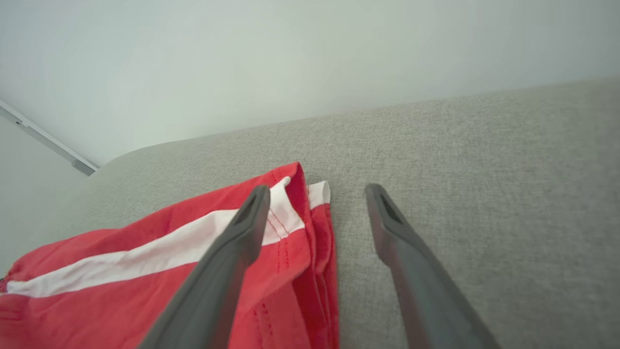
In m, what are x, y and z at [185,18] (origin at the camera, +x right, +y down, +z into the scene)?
(-0.170, -0.214, 0.324)

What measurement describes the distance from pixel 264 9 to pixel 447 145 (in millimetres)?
271

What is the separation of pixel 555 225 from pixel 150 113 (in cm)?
63.4

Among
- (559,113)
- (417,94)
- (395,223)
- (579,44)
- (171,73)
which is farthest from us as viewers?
(171,73)

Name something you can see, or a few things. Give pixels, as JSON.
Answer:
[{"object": "hem", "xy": [319, 233]}]

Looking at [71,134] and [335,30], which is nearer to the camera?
[335,30]

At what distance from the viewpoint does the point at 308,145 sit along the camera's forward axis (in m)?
0.186

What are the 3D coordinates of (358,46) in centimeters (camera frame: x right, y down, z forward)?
(5.8, -15.1, 28.6)

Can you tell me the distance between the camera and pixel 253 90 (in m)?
0.396

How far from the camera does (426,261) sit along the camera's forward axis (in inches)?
2.74

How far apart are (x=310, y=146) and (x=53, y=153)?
108.6 centimetres

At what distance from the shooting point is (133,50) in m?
0.394

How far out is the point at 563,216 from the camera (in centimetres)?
9.1

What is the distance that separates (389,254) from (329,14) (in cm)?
27.9

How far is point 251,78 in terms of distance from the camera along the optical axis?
37.7cm

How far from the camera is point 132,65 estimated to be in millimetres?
424

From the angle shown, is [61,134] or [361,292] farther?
[61,134]

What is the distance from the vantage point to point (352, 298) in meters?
0.102
